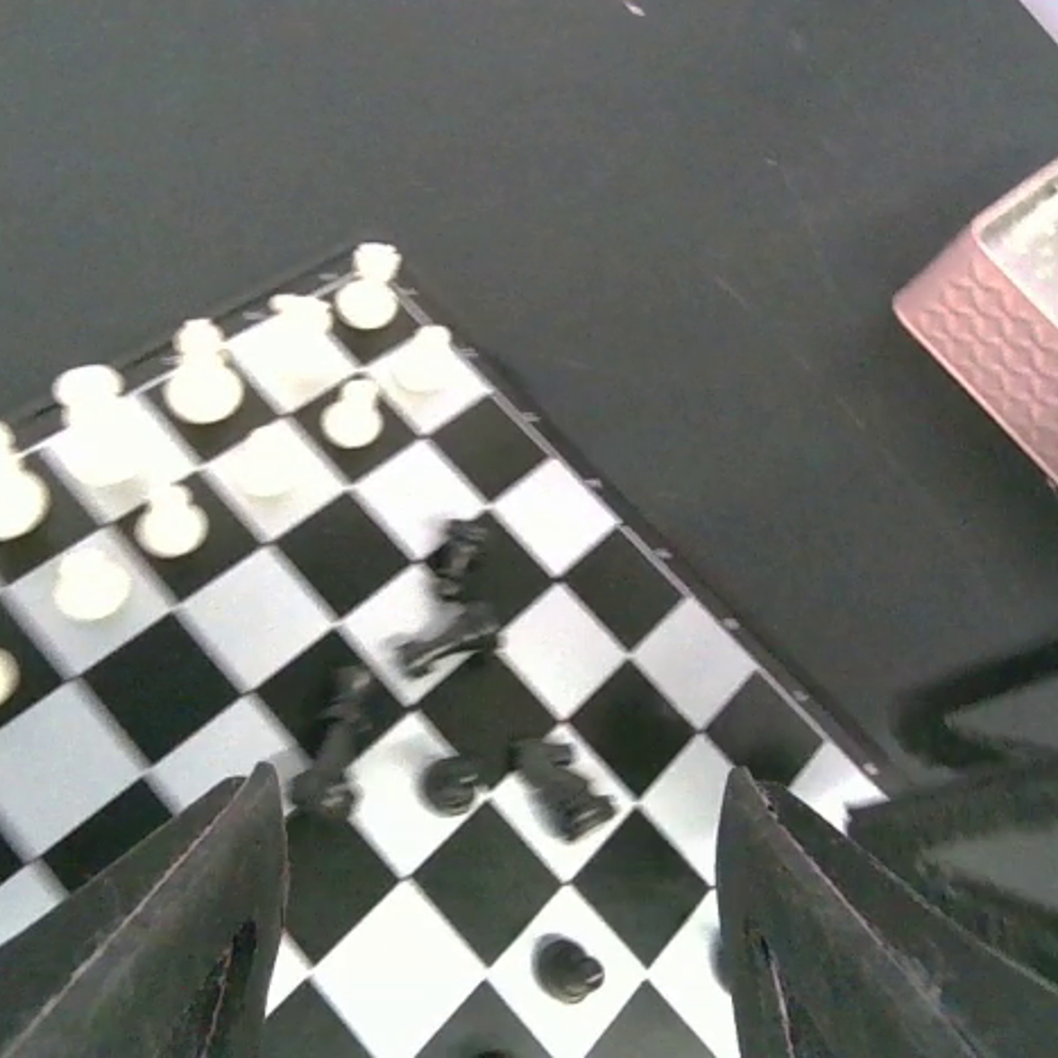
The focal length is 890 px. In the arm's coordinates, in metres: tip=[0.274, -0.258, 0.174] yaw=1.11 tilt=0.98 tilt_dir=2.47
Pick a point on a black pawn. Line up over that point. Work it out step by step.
Black pawn: at (565, 963)
Going straight down, the gripper lands at: (333, 922)
Offset right in the picture ≈ 0.059 m
Offset up in the picture ≈ -0.009 m
Picture right, in the arm's axes = (cos(yaw), sin(yaw)) = (cos(1.11), sin(1.11)) = (0.445, 0.896)
Picture up, in the arm's axes = (-sin(yaw), cos(yaw)) = (-0.896, 0.445)
Move = offset right × picture right + offset up × picture up = 0.059 × (0.445, 0.896) + (-0.009) × (-0.896, 0.445) = (0.034, 0.049) m
Goal = tip + move = (0.274, -0.258) + (0.034, 0.049) = (0.308, -0.209) m
Length of the move = √(0.034² + 0.049²) = 0.060 m
Already lined up (within 0.02 m)? 0.060 ≥ 0.02, so no
